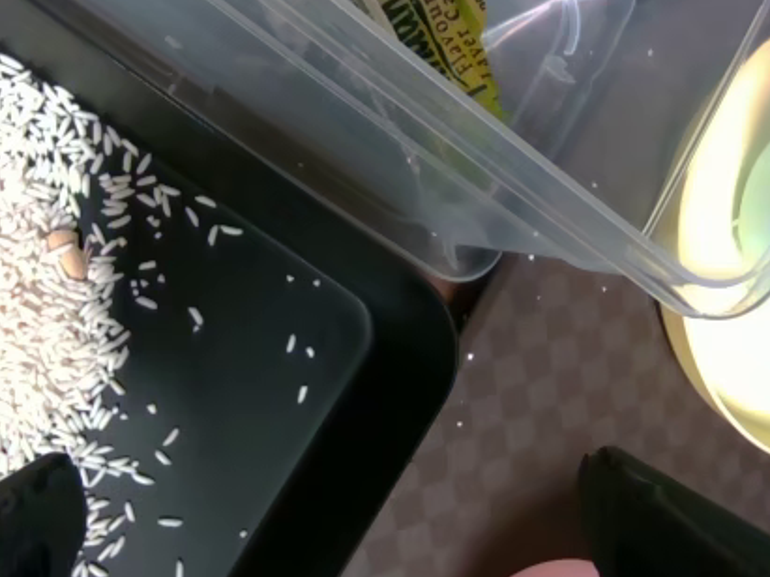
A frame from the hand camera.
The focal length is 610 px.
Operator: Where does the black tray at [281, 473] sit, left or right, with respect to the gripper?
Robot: Left, that's it.
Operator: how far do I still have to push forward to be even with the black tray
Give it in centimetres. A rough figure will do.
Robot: Approximately 8 cm.
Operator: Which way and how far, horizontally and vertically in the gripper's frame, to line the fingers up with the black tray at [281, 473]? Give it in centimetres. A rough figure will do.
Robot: Go 1 cm left and 8 cm down.
